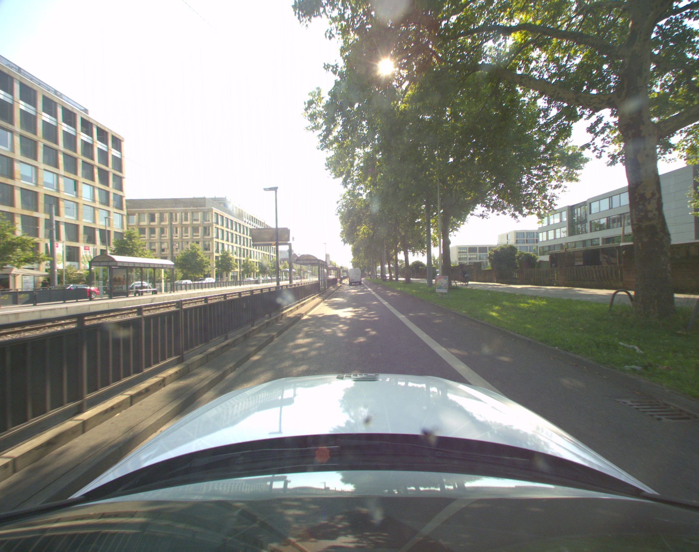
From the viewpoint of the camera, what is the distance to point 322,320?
9.15 m

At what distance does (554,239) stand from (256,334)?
78889 millimetres

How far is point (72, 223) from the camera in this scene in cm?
4306

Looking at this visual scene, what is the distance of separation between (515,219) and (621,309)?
14871 mm

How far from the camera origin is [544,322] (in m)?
6.87

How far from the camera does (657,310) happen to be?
19.5 ft

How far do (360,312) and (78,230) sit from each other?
191 feet

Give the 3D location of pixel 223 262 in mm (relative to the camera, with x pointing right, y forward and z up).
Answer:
(-28998, 58118, 2667)

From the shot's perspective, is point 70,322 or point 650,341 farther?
point 70,322

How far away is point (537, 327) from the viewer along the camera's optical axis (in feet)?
21.3

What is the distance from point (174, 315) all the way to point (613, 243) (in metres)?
70.0

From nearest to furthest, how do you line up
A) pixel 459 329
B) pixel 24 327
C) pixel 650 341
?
pixel 650 341
pixel 459 329
pixel 24 327

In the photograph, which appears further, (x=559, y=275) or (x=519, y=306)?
(x=559, y=275)

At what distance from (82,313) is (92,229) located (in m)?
48.7

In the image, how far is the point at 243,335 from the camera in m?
5.92

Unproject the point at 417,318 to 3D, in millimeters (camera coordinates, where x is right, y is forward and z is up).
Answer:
(2104, 8715, -1451)

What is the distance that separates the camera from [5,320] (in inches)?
394

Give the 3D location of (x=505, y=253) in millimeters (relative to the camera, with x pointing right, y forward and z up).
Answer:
(15722, 27181, 2133)

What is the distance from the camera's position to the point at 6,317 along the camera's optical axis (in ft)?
32.9

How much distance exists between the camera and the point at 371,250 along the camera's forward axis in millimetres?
60839

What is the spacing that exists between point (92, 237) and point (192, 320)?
202 ft

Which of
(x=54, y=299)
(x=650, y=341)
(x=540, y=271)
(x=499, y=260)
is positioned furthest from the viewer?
(x=499, y=260)

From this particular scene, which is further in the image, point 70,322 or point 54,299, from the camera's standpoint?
point 54,299
